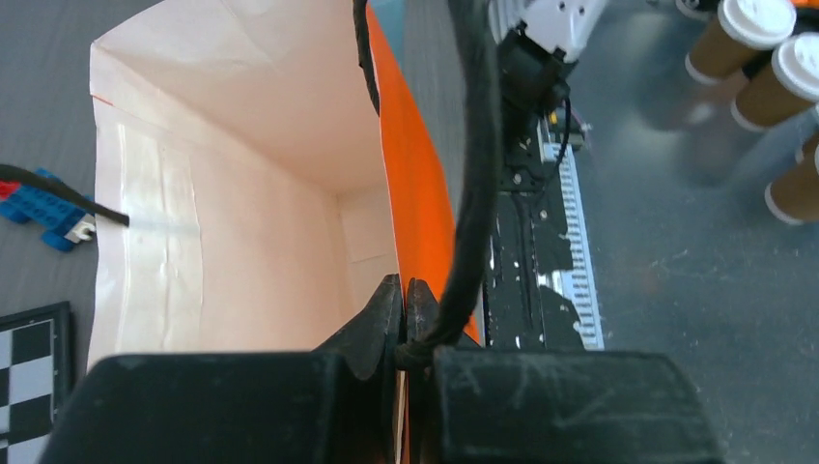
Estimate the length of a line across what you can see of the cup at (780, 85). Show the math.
Actual size: about 7.2 cm
Edges: (770, 64), (795, 114)
Size in pixels = sqrt((795 - 770)^2 + (114 - 64)^2) = 56 px
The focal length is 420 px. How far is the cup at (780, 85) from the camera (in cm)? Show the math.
Distance = focal length * actual size / size in pixels = 420 * 7.2 / 56 = 54.0 cm
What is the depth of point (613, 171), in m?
0.54
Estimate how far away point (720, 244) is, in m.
0.51
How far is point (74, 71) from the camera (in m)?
0.54
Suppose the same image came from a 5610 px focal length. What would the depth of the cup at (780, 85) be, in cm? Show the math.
Distance = focal length * actual size / size in pixels = 5610 * 7.2 / 56 = 721.3 cm
